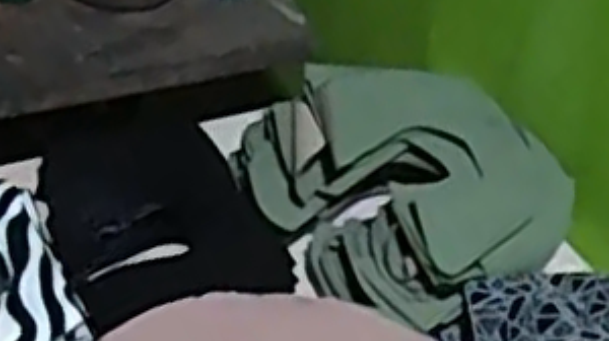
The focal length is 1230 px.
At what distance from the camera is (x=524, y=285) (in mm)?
722

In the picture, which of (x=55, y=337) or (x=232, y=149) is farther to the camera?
(x=232, y=149)

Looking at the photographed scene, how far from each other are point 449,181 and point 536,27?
0.131 m

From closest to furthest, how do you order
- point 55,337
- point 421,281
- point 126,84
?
point 55,337, point 421,281, point 126,84

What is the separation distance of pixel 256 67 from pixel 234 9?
0.063 metres

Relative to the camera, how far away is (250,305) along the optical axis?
66.6 centimetres

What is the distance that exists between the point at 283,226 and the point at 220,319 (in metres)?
0.112

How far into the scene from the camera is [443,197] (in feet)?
2.418

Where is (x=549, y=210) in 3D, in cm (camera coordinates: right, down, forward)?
(14.7, 2.4, 75.8)

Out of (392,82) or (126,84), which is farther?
(126,84)

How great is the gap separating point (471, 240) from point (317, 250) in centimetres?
9.4

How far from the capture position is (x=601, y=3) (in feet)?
2.486

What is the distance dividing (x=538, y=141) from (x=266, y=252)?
19.1cm

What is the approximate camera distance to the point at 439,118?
78.8 centimetres

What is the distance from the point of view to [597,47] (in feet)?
2.519

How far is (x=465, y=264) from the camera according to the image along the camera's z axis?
70.2cm

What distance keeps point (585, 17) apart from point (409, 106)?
0.391ft

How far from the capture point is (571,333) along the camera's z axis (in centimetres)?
71.9

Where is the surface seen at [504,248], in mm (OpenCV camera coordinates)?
(115, 45, 723)

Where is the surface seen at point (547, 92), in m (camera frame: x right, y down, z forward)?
(0.156, -0.051, 0.810)

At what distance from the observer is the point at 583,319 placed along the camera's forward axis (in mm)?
726

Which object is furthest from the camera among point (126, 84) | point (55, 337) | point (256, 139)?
point (126, 84)

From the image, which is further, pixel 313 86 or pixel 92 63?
pixel 92 63
